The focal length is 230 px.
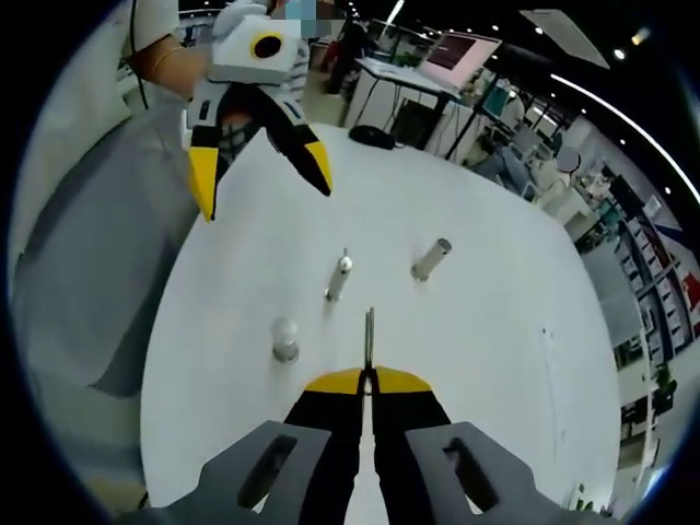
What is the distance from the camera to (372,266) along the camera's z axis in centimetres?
28.8

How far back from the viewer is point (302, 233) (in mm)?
284

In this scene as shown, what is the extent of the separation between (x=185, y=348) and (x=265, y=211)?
19.8cm

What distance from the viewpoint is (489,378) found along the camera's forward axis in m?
0.24

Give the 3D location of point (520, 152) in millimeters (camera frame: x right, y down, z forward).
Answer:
(1788, -1287, 1932)

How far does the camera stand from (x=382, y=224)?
335 millimetres

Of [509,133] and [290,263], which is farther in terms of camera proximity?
[509,133]

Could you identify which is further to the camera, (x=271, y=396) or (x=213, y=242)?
(x=213, y=242)

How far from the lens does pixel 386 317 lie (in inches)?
10.00

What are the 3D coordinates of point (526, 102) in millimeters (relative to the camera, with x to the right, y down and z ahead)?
(3599, -3584, 3089)

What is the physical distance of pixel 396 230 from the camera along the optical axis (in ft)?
1.11

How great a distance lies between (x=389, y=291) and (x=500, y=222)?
38.0 centimetres

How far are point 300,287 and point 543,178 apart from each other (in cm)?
232.2

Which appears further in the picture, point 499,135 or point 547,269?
point 499,135

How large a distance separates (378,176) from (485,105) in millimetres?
1621

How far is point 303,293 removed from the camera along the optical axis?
0.24 m

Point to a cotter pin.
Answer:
[370, 337]

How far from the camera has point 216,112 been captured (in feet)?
0.38
